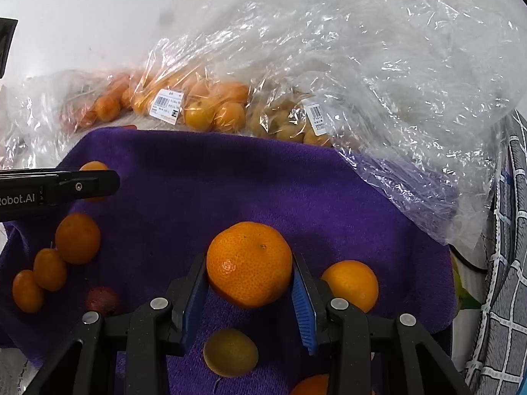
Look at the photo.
- Which way should a virtual pan shift the view, right or left, so that the tangerine near (78, 235) drifts toward the centre?
A. left
B. right
- A.
- Which way in the image should the tangerine near (78, 235) be dragged so it ends up nearer the orange near (249, 255), right or left?
A. right
B. left
- A.
- If the picture loses rows of pixels from its bottom, does the tangerine near (78, 235) outlast the yellowish fruit near (230, 353)?
A. no
B. yes
- B.
